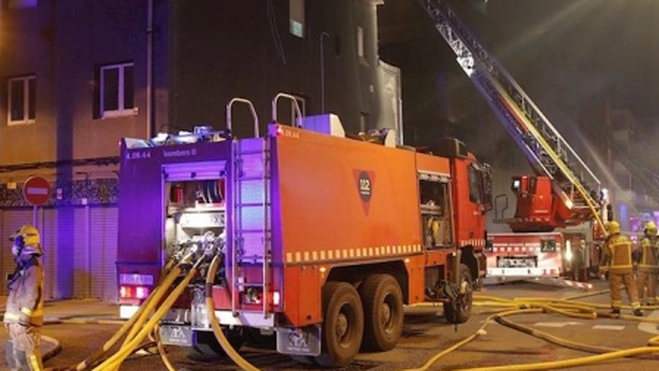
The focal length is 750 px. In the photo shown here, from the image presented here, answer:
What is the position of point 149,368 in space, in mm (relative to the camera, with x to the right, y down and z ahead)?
(-2225, 2260, 9032)

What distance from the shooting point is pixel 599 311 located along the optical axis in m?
14.3

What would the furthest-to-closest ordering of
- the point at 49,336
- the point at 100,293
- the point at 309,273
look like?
the point at 100,293, the point at 49,336, the point at 309,273

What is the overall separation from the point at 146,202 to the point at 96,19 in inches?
460

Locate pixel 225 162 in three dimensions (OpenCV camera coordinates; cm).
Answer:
(-117, -25, 845)

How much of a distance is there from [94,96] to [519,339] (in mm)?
12746

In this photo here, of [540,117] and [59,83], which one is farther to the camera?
[540,117]

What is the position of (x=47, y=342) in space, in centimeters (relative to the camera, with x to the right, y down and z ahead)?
(-434, 241, 1127)

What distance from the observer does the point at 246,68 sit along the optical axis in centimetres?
2054

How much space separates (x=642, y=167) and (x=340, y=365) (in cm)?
7633

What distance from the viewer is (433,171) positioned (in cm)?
1186

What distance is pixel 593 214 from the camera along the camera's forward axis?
22.3 m

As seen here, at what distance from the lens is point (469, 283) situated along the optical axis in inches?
512

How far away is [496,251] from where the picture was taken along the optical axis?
2054 cm

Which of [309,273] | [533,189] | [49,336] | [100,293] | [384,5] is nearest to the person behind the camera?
[309,273]

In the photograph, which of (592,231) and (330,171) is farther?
(592,231)

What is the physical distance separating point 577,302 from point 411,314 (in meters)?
3.93

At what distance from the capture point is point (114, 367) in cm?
732

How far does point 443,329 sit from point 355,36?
51.5ft

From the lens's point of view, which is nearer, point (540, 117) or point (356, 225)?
point (356, 225)

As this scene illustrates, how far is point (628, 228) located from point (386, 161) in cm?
3310

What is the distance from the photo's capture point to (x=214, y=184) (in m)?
9.04

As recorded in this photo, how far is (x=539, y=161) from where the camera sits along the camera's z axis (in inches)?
929
